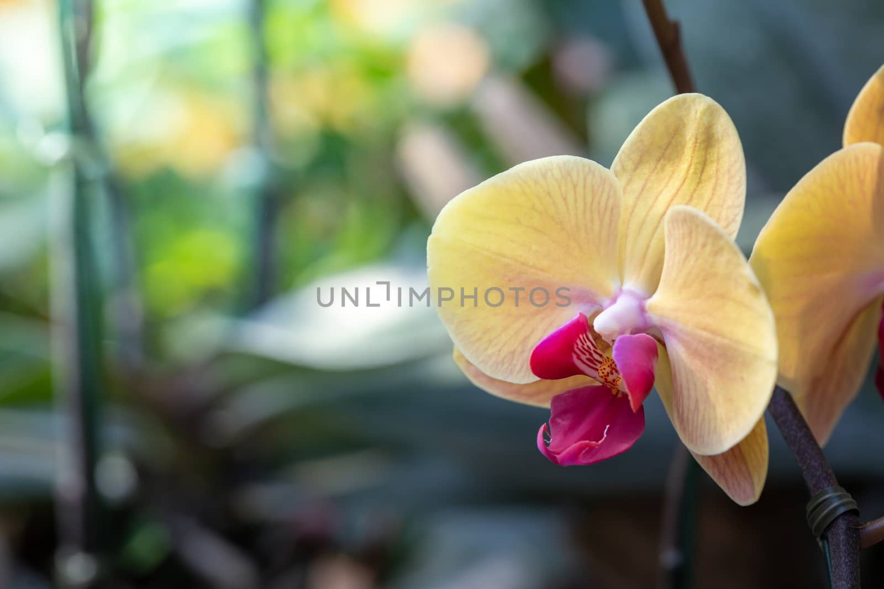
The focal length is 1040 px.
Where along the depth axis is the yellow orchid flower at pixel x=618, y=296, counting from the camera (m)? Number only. 0.241
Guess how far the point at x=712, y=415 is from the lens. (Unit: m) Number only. 0.211
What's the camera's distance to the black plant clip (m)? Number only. 0.188
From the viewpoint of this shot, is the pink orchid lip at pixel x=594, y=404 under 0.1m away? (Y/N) N.
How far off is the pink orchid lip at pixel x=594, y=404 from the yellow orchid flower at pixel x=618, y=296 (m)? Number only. 0.030
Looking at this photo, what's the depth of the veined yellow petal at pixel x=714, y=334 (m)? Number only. 0.211
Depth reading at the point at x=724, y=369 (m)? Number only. 0.209
